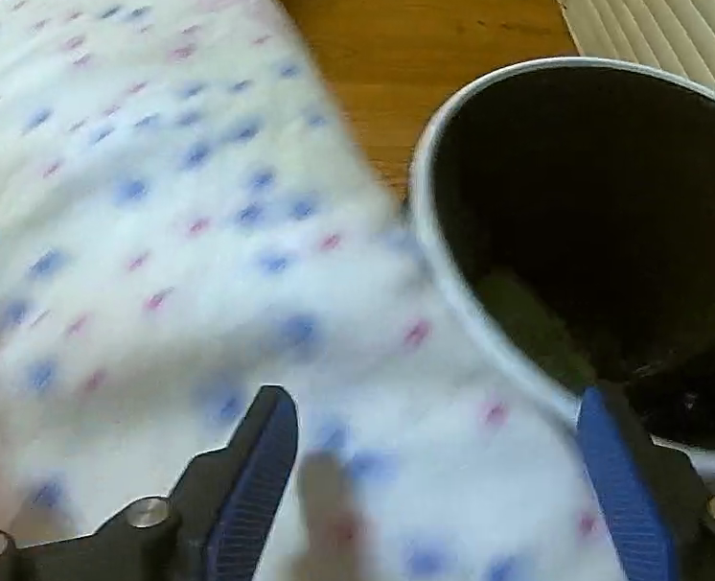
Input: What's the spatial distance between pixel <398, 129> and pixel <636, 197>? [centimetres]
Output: 65.7 centimetres
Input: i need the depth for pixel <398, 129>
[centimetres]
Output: 87.1 centimetres
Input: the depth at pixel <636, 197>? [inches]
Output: 9.7 inches
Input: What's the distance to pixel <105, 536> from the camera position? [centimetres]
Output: 7.3 centimetres
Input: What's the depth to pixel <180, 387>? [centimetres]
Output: 13.0 centimetres
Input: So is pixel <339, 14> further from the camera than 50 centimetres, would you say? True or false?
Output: true
